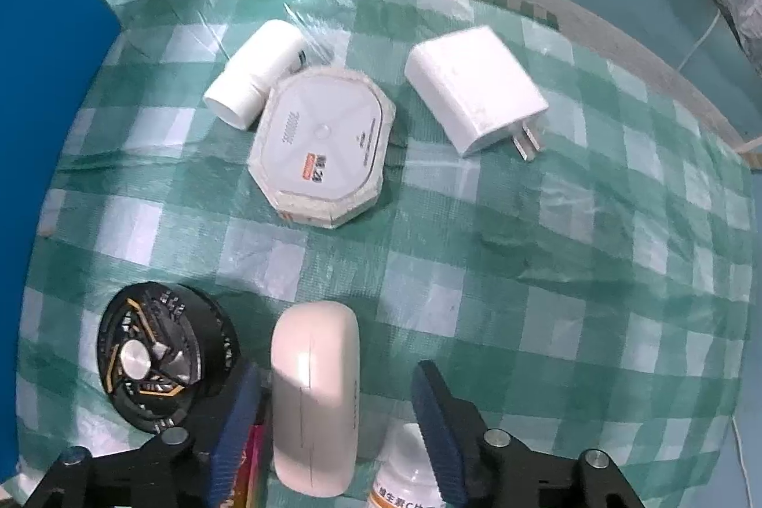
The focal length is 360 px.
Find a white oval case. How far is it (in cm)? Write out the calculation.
Pixel: (314, 397)
Edges: (272, 399), (358, 399)
Size in the image = 358 - 272 = 86 px
Physical size ≈ 2.9 cm
Distance = focal length · physical size / size in the image = 360 · 2.9 / 86 = 12.1 cm
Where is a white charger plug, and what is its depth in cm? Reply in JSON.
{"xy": [474, 86], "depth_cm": 12.6}
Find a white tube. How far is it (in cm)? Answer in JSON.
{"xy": [256, 72], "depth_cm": 13.1}
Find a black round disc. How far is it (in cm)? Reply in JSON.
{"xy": [158, 356], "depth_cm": 11.3}
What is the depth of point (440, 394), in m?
0.094
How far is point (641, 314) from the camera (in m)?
0.144
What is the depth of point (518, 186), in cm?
15.0
